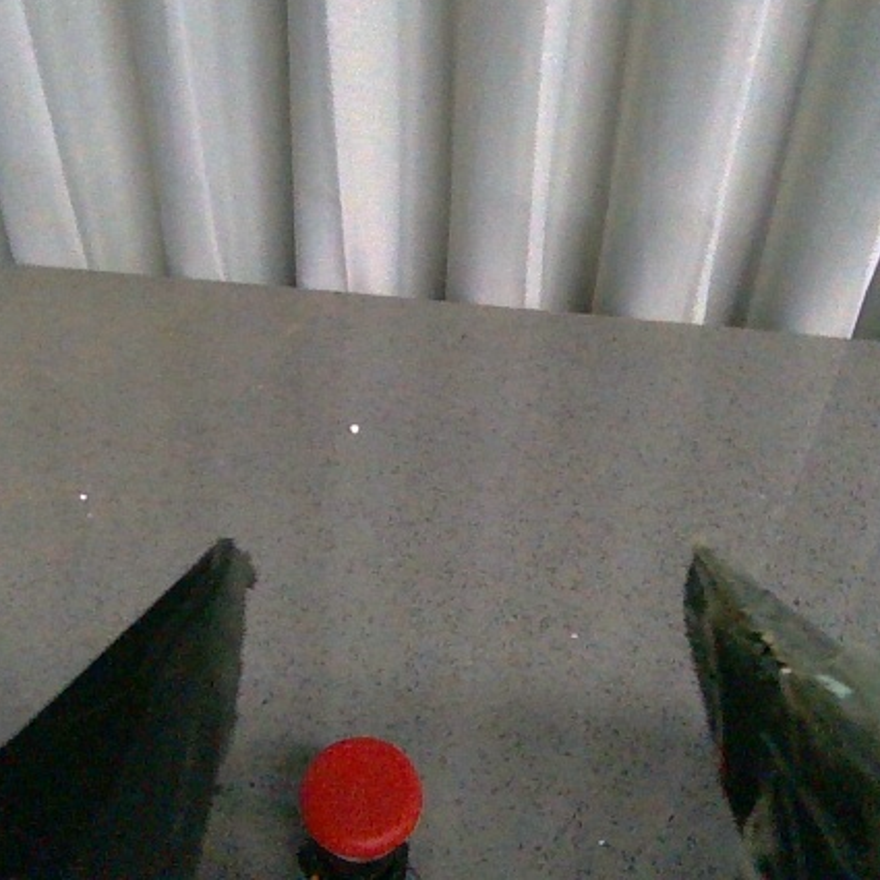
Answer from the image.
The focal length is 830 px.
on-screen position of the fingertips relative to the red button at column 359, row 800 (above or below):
Above
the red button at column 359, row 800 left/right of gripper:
Left
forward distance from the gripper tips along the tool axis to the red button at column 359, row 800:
8 centimeters
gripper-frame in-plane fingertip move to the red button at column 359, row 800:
2 centimeters left, 17 centimeters down
